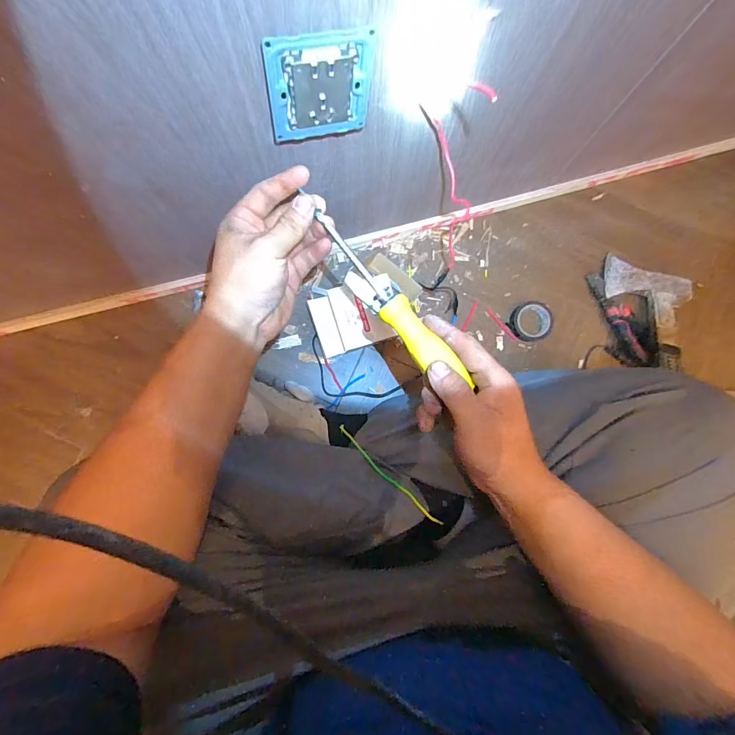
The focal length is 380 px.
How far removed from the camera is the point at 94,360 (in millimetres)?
597

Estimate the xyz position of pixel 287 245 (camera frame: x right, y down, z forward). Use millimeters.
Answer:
(-67, -101, 315)

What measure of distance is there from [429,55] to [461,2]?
1.71 inches

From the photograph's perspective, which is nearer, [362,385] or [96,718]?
[96,718]

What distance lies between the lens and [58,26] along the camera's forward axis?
0.744 ft

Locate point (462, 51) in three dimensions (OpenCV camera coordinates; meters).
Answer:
(0.081, -0.269, 0.323)

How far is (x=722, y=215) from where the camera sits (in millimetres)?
678

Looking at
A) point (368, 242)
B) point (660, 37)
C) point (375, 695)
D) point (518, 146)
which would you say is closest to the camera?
point (375, 695)

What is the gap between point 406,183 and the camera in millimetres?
497

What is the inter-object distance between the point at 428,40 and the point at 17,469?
30.02 inches

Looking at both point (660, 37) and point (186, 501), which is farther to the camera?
point (660, 37)

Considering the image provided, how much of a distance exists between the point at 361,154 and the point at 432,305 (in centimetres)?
27.1

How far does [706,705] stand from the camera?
26.0 cm

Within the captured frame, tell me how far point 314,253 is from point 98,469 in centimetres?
23.8

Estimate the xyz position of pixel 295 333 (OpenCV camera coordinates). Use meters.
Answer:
(-0.113, -0.054, 0.601)

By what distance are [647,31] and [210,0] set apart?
1.301 feet

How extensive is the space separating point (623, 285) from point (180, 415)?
0.673 meters

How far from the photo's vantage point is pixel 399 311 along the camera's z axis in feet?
1.059

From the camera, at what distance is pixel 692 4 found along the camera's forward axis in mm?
345

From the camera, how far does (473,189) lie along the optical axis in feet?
1.861

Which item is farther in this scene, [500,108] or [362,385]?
[362,385]

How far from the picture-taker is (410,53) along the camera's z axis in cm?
31.1

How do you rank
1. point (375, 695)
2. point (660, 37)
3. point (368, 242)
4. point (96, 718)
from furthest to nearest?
point (368, 242) > point (660, 37) > point (375, 695) > point (96, 718)
